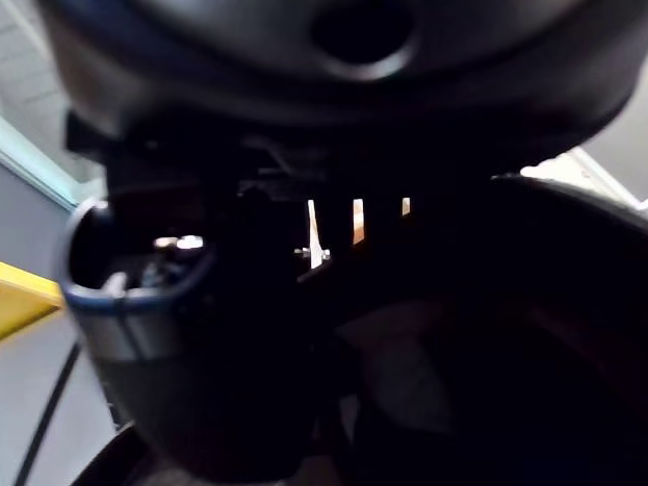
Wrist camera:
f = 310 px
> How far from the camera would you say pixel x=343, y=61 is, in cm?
4.6 centimetres
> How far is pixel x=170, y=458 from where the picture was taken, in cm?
6.5 centimetres
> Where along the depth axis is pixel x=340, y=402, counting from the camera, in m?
0.089 metres
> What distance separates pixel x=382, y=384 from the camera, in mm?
93 millimetres
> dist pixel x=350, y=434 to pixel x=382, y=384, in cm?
1.6 centimetres
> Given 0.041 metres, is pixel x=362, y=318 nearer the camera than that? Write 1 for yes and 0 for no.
0
